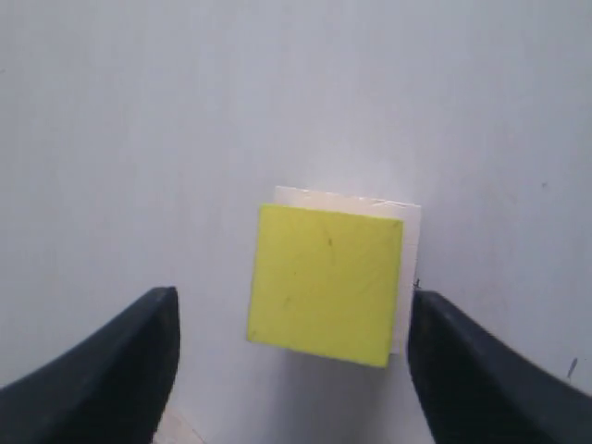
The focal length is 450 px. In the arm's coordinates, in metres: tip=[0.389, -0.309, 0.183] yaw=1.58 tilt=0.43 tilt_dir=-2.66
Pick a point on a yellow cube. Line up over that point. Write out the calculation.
Yellow cube: pixel (326, 275)
Going straight down, the gripper lands at: (332, 283)
Gap right in the image ≈ -0.002 m
Gap up in the image ≈ 0.003 m
Image right, in the arm's axes = (cos(yaw), sin(yaw)) = (cos(1.58), sin(1.58)) = (-0.009, 1.000)
Image up, in the arm's axes = (-sin(yaw), cos(yaw)) = (-1.000, -0.009)
Move = gap right × image right + gap up × image up = -0.002 × (-0.009, 1.000) + 0.003 × (-1.000, -0.009) = (-0.003, -0.002) m
New position = tip + move = (0.389, -0.309) + (-0.003, -0.002) = (0.386, -0.311) m
Length of the move = √((-0.003)² + (-0.002)²) = 0.004 m
Lined up before moving (within 0.02 m)? 0.004 < 0.02, so yes
